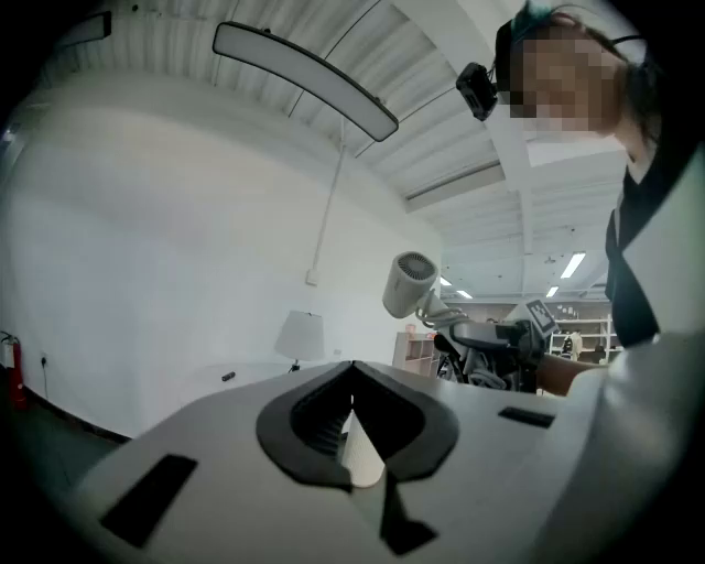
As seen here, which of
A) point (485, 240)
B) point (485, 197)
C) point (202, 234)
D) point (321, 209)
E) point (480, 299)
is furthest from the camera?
point (480, 299)

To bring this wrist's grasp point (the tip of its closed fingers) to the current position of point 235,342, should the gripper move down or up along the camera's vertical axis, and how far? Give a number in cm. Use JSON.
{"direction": "down", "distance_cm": 28.3}

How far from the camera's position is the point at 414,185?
172.2cm

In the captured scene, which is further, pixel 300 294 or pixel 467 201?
pixel 467 201

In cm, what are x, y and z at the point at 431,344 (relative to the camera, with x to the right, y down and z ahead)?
(98.5, 75.7, 184.0)

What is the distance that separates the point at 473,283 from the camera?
4.41 m

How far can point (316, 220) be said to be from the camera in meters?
1.17

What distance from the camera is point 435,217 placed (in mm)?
2232

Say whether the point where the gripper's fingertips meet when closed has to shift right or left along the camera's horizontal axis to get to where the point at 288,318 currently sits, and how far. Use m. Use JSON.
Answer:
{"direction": "left", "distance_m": 0.265}

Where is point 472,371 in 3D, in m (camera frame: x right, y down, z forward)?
(0.173, 0.128, 0.189)

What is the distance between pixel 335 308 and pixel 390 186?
5.203 feet

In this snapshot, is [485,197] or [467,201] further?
[467,201]

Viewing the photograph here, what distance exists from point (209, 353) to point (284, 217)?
0.94 m

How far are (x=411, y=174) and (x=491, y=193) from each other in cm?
102.2

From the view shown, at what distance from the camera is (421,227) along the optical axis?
2.16m

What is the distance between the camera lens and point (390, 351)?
156.5 cm

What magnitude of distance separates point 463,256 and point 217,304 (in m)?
3.92

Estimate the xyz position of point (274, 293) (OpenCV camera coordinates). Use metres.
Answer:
(-0.463, 0.068, 0.963)

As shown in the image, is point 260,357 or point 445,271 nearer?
point 260,357

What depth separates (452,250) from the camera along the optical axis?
299.5cm

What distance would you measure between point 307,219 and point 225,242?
0.57m

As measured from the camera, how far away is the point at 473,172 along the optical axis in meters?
1.30

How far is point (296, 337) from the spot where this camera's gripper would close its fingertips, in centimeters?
55.6

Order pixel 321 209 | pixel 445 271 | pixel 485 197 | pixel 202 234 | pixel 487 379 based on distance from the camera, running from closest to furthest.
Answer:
1. pixel 487 379
2. pixel 202 234
3. pixel 321 209
4. pixel 485 197
5. pixel 445 271

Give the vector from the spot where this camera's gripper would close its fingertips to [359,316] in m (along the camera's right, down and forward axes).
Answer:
(0.068, 0.232, 1.248)

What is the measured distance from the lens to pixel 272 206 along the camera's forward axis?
0.98m

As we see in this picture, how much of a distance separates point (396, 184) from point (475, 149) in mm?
942
